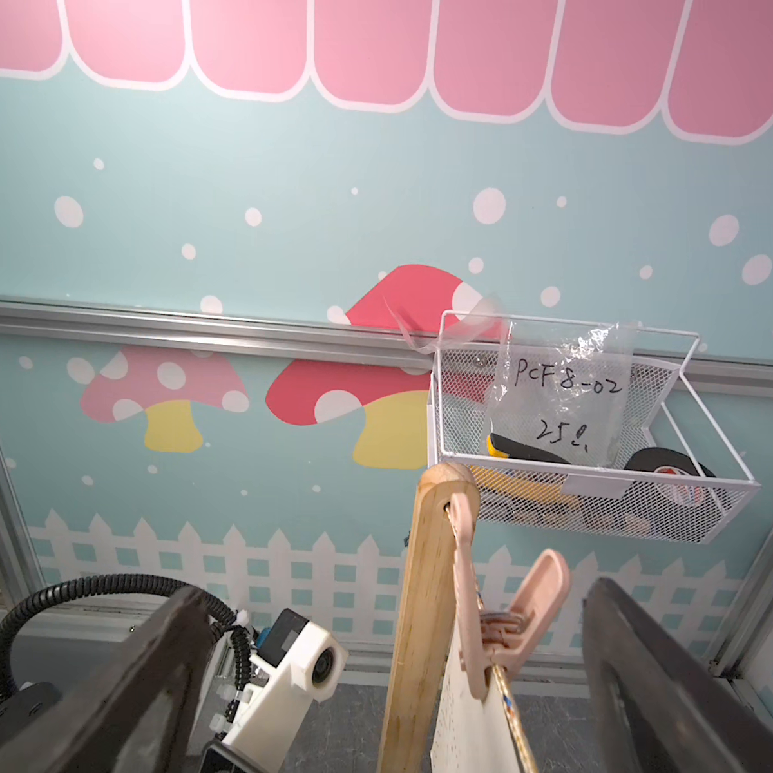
| lateral gap to the wooden post seen at (426,607) | right 1.8 cm |
